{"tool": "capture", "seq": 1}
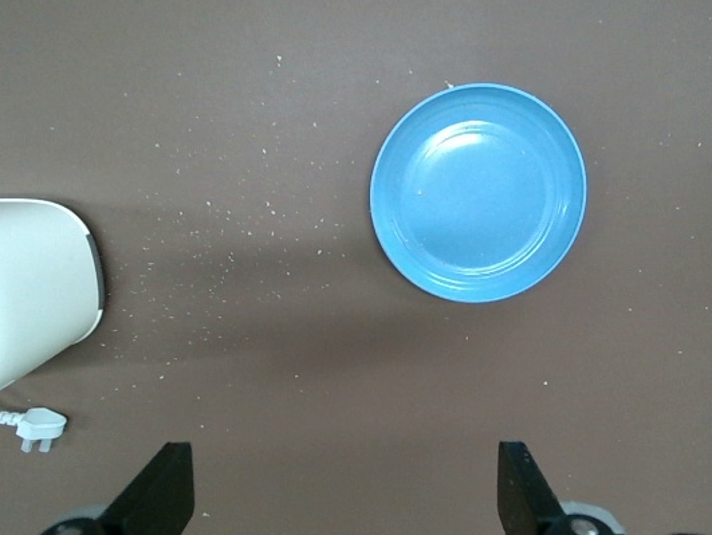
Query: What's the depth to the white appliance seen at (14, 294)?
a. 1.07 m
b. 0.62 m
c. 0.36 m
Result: c.
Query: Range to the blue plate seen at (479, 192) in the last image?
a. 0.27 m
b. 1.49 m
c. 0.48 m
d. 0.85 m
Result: c.
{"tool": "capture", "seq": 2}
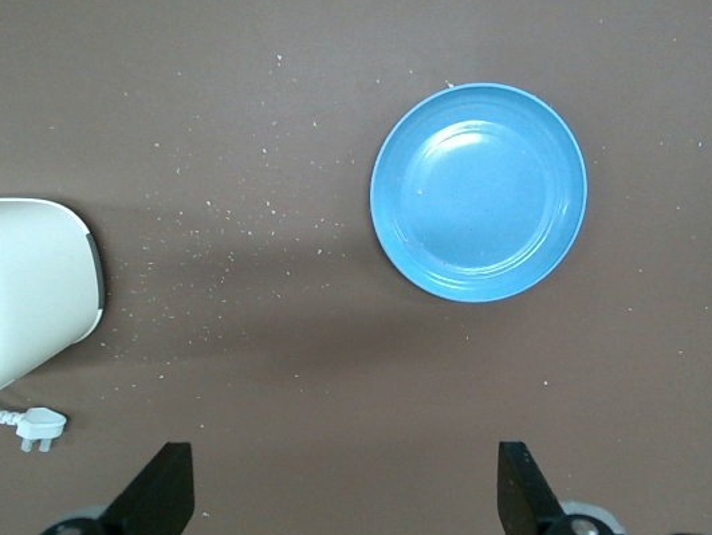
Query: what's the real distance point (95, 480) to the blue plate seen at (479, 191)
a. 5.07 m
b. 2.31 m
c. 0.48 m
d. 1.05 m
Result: c.
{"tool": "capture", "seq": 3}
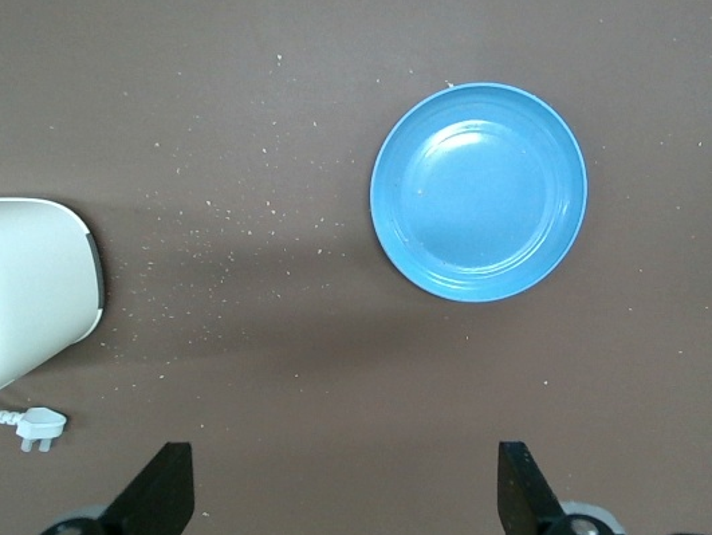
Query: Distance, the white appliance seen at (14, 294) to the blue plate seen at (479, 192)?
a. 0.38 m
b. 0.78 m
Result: a.
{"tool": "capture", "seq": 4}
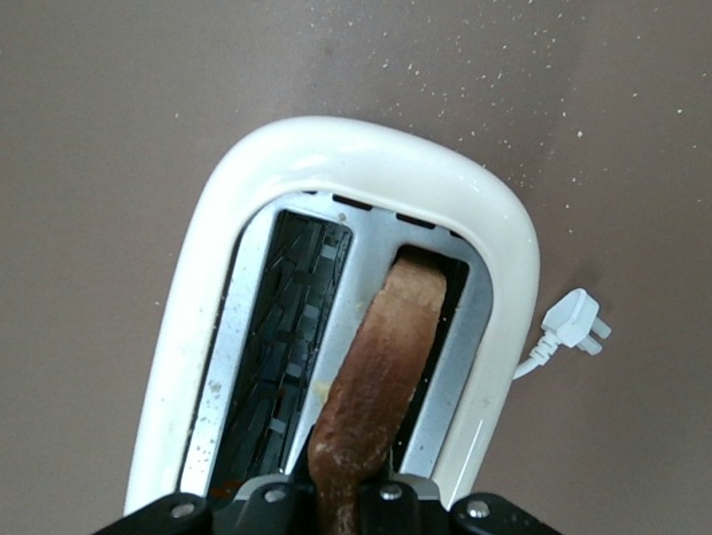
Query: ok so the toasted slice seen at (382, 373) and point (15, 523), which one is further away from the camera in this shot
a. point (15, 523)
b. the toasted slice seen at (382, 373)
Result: a.
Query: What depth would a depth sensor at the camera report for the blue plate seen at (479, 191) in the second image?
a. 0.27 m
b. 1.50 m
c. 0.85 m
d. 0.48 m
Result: d.
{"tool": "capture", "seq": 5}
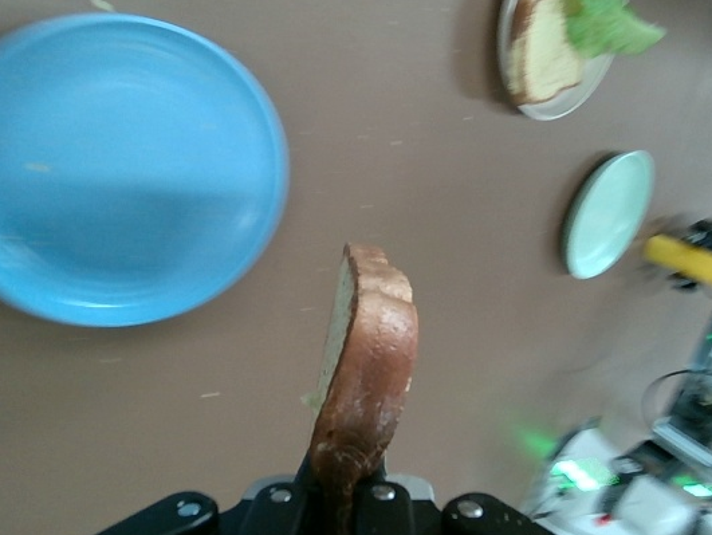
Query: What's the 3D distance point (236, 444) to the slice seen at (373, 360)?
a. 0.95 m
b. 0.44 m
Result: b.
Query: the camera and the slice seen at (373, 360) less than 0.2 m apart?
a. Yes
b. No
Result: a.
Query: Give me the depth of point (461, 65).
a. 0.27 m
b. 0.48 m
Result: b.
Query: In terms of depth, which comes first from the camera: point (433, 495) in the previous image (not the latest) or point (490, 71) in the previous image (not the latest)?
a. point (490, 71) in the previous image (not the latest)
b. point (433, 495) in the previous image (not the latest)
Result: b.
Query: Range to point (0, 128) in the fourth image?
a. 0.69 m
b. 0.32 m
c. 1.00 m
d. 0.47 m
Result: b.
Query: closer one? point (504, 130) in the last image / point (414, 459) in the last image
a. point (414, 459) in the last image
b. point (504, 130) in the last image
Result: b.
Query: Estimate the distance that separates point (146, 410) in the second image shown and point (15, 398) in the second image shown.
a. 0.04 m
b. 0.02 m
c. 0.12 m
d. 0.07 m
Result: c.
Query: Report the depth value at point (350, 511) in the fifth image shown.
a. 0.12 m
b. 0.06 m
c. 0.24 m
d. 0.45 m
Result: a.
